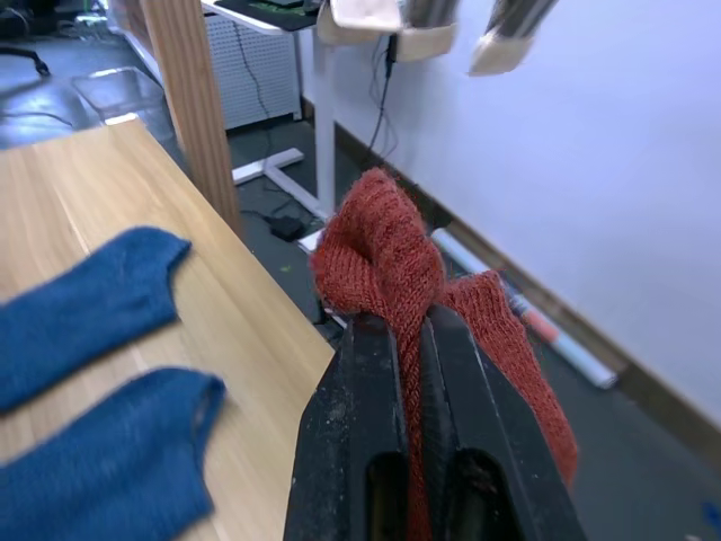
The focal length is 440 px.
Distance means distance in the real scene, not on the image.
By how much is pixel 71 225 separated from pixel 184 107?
155 mm

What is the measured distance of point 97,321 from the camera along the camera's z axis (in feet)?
0.918

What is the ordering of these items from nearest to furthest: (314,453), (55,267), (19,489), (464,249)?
(314,453)
(19,489)
(55,267)
(464,249)

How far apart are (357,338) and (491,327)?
0.041 meters

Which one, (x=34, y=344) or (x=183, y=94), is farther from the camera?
(x=183, y=94)

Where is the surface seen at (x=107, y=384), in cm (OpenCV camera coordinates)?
(-15.2, 6.8, 25.6)

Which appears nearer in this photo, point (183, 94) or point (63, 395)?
point (63, 395)

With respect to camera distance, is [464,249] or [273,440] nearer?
[273,440]

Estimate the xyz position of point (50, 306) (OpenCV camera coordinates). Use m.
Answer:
(-0.210, 0.024, 0.289)

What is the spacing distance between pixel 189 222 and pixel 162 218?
25 mm

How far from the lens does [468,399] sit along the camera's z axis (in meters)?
0.066

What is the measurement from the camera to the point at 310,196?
137.6cm

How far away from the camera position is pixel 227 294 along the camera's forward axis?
0.311m

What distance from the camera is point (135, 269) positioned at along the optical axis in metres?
0.314

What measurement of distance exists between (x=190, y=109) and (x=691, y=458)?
1.094 meters

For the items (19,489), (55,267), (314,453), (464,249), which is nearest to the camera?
(314,453)

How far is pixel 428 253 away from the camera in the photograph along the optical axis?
10.0cm

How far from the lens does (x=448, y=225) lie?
1311 millimetres

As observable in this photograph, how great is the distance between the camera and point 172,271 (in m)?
0.320

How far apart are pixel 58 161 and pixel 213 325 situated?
294 mm

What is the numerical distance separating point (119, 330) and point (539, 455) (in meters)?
0.279

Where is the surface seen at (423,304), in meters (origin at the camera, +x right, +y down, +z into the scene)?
(0.012, 0.007, 0.092)

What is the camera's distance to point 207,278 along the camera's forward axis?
321 millimetres
